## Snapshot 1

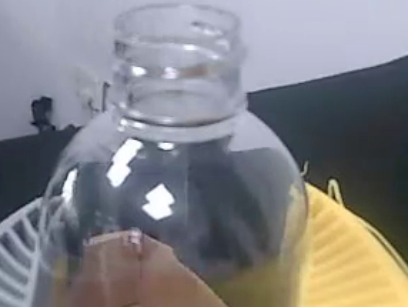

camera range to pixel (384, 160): 0.526 m.
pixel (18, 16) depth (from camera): 1.713 m.
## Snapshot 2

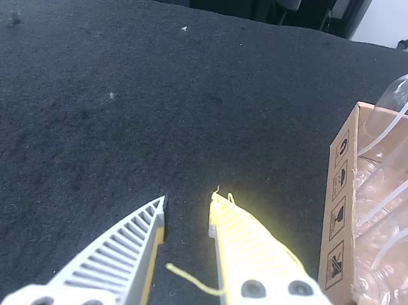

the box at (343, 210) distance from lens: 0.178 m.
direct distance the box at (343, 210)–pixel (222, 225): 0.106 m.
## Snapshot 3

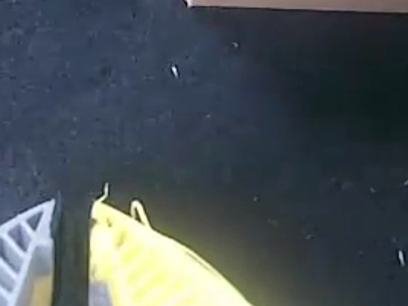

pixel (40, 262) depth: 0.115 m.
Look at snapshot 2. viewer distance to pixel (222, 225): 0.110 m.
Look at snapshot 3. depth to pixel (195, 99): 0.153 m.
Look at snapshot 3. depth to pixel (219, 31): 0.155 m.
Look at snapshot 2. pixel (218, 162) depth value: 0.235 m.
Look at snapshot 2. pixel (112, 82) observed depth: 0.287 m.
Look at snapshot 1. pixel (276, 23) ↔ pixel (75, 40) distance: 0.723 m.
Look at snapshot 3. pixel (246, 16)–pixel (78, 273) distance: 0.067 m.
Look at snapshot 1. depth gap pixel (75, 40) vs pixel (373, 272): 1.538 m.
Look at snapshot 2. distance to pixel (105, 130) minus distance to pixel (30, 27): -0.090 m.
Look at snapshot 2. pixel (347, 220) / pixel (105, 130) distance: 0.194 m.
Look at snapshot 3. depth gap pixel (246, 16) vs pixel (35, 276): 0.043 m.
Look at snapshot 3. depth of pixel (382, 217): 0.157 m.
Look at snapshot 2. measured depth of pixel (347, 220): 0.167 m.
